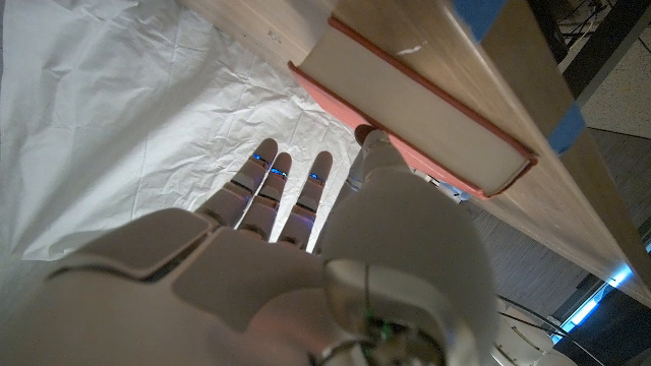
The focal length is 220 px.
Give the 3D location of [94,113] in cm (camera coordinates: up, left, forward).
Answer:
(19.7, 64.4, 64.1)

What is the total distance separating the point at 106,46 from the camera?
23.05 inches

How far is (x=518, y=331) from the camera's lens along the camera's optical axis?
0.39 meters

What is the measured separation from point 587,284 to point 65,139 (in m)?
2.67

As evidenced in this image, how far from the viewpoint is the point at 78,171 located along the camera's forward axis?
68.2 centimetres

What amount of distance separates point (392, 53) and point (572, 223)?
28.3 centimetres

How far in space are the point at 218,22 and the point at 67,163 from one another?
602mm

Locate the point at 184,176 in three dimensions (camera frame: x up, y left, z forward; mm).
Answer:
(38, 466, 770)

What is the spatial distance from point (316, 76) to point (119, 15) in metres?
0.74

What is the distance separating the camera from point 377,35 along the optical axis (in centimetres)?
12.6

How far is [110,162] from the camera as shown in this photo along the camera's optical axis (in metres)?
0.69

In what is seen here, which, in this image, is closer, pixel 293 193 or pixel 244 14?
pixel 244 14

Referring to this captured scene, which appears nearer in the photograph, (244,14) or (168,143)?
(244,14)

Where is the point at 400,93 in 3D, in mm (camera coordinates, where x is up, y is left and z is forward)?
(56, -51, 144)

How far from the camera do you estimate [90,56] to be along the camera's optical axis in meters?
0.58

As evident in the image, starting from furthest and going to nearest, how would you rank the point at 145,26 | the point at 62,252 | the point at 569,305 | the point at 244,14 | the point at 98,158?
the point at 569,305, the point at 62,252, the point at 98,158, the point at 145,26, the point at 244,14

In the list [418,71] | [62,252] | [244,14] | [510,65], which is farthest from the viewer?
[62,252]

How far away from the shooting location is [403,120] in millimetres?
147

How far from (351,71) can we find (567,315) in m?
2.25

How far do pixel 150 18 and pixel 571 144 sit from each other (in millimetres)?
860

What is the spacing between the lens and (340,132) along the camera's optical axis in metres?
0.88

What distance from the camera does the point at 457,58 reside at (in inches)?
4.02

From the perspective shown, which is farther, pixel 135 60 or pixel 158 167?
pixel 158 167
